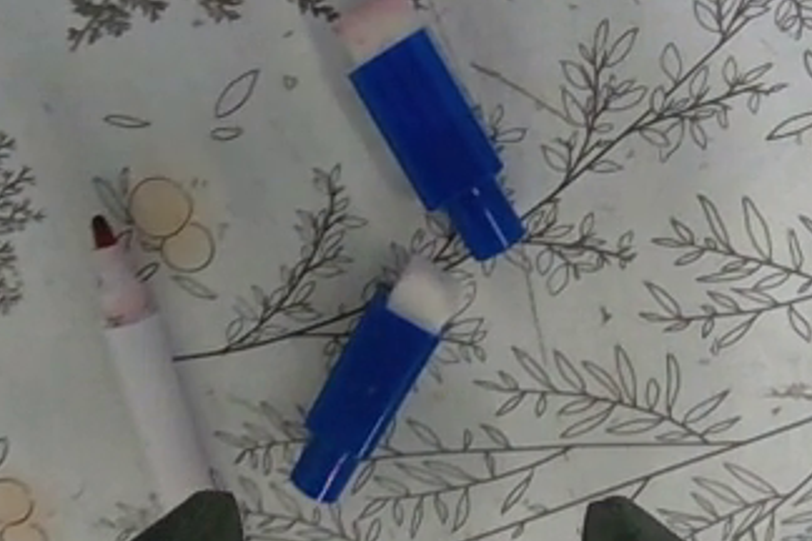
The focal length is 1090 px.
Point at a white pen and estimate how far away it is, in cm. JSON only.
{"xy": [136, 334], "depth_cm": 17.1}
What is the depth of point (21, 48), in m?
0.165
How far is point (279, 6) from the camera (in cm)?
16.0
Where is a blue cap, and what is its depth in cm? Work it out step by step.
Position in the image: (409, 91)
Edges: (385, 51), (503, 250)
Apparent size = √((503 − 385)² + (250 − 51)²) = 231 px
True size ≈ 3.2 cm
Depth = focal length × true size / apparent size = 1090 × 3.2 / 231 = 15.1 cm
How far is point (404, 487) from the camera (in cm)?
18.2
